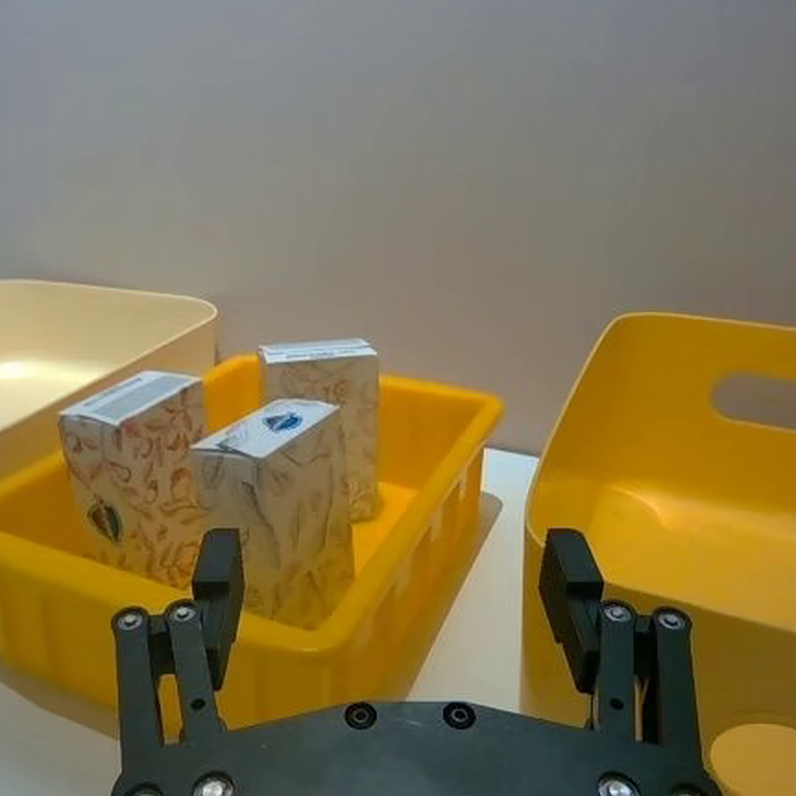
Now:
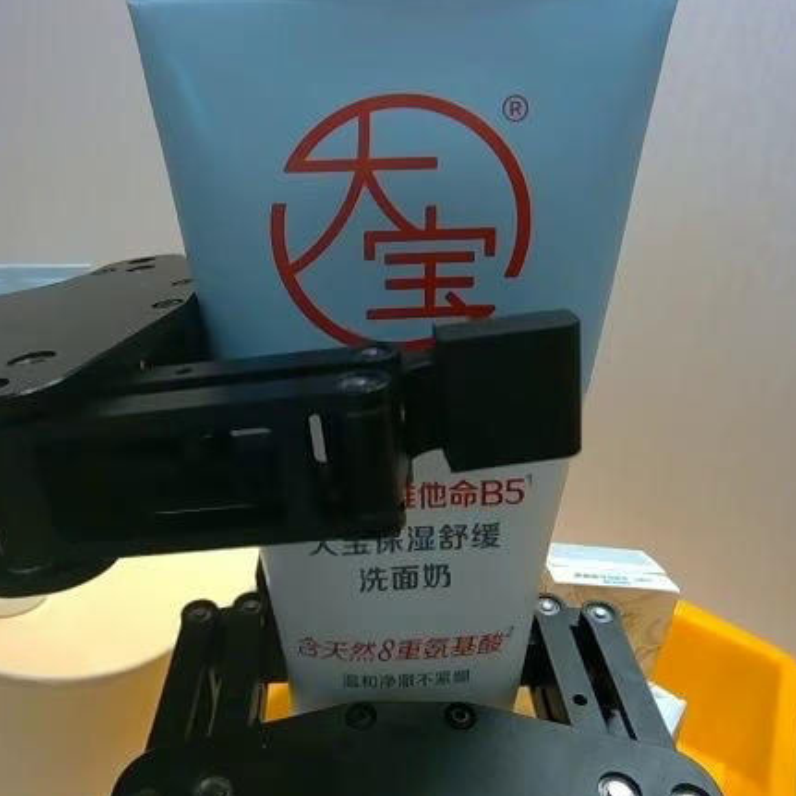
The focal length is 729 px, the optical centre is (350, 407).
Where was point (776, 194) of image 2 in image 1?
[425, 27]
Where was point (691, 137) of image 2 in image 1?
out of view
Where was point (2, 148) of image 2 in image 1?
out of view
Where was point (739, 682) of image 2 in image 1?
[462, 428]
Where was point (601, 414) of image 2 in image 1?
[347, 253]
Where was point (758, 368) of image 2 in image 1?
[451, 179]
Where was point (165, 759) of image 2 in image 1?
on the gripper
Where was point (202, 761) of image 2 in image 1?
on the gripper
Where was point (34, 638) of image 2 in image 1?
out of view
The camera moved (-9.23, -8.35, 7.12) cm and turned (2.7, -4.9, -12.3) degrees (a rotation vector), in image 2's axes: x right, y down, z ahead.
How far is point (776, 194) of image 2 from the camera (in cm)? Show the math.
Same point in image 1: (425, 27)
Lens distortion: small
Without the rotation = (425, 27) rotated by (-2.7, 4.9, 12.3) degrees = (562, 94)
Shift in x = 562 - 776 = -214 px
Pixels from centre = 562 - 350 = 212 px
Depth = (focal length * move right - pixels from centre * move ahead) / shift = (729 * (-9.23) - 212 * 7.12) / (-214) = (-6728.67 - 1509.44) / (-214) = -8238.11 / (-214) = 38.5 cm
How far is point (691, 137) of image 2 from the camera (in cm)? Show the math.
Same point in image 1: out of view, so can't triangulate
Depth by eye ~ 39.1 cm
